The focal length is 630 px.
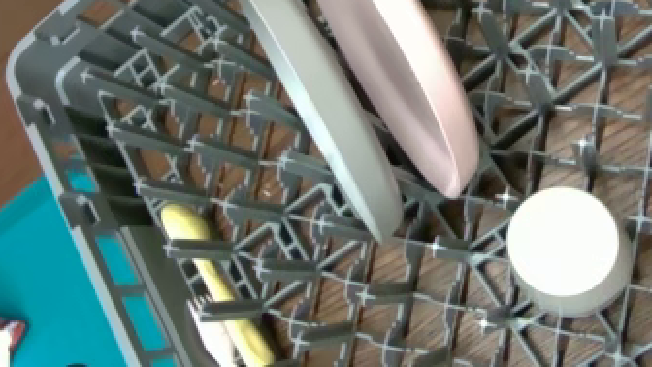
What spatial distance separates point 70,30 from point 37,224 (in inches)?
7.87

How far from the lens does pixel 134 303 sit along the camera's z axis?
0.516 meters

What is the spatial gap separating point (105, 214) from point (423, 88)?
0.312 metres

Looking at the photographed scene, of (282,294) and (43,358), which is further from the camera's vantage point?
(43,358)

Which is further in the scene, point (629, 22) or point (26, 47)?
point (26, 47)

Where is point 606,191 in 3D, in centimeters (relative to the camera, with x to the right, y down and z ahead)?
(19.0, 0.5, 40.8)

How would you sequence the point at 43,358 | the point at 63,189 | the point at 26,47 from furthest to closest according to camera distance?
the point at 43,358 > the point at 26,47 > the point at 63,189

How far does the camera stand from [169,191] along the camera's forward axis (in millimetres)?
503

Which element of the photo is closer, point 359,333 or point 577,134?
point 577,134

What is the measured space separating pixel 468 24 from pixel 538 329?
0.228 m

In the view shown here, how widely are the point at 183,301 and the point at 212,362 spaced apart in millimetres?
53

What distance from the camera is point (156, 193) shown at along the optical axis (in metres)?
0.480

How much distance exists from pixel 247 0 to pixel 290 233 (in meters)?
0.222

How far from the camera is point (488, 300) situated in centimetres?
43.1

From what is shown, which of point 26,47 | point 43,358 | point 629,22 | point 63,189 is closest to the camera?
point 629,22

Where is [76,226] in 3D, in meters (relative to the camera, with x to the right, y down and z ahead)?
(-0.178, 0.030, 0.478)

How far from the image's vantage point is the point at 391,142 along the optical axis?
46.7 cm

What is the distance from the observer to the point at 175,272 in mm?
524

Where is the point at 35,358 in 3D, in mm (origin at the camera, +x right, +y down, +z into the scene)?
(-260, 158, 605)

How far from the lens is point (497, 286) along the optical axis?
43.0 cm

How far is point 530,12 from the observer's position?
1.457 ft

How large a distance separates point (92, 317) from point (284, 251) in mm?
201

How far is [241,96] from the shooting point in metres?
0.549
